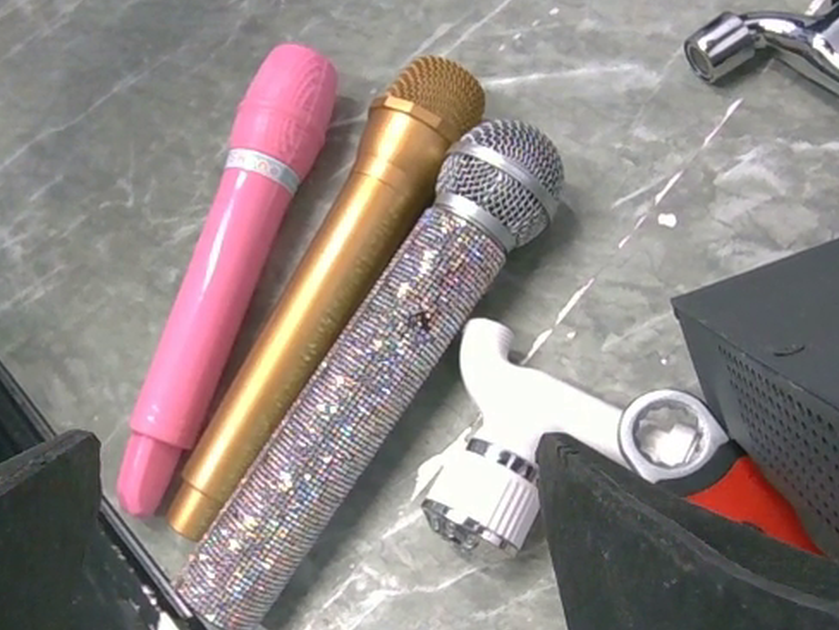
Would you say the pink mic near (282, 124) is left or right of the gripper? left
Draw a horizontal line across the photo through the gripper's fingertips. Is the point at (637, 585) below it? yes
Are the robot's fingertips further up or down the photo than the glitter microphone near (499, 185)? down
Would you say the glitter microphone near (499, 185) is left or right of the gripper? right
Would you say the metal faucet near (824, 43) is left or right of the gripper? right
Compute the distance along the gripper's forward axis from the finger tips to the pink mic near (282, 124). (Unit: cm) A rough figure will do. 23 centimeters
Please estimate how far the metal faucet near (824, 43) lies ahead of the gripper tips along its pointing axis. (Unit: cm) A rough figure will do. 19 centimeters
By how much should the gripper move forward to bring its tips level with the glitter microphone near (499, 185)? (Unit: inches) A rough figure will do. 6 inches
